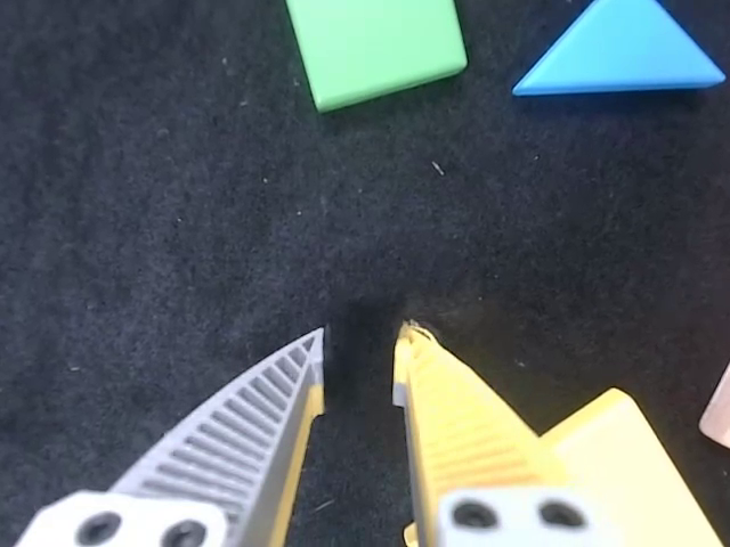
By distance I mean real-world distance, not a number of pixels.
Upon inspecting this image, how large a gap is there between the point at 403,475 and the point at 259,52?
121 millimetres

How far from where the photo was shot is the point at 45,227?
0.142 meters

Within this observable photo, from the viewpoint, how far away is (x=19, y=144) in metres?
0.141

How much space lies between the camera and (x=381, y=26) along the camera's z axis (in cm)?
12.5

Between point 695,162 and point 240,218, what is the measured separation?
12.1 cm

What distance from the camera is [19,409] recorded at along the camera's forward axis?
147 mm

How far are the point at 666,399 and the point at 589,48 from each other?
9.3cm

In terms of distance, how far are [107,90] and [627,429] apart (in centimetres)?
16.5

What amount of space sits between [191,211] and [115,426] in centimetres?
6.5

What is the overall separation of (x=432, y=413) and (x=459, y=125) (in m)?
0.076

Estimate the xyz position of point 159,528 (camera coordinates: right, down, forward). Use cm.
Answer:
(-2.8, 3.6, 7.2)

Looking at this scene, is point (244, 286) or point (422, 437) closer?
point (422, 437)

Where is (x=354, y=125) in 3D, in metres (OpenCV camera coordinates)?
(-0.003, -0.039, 0.137)

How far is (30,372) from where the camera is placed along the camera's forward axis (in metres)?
0.145

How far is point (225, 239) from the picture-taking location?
0.141 m

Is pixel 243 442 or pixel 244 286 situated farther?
pixel 244 286

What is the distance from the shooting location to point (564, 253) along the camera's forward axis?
13.7cm

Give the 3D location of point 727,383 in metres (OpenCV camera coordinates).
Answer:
(0.096, 0.029, 0.136)

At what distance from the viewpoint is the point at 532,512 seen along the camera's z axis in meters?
0.073

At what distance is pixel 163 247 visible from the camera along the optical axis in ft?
0.465

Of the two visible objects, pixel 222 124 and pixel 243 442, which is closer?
pixel 243 442
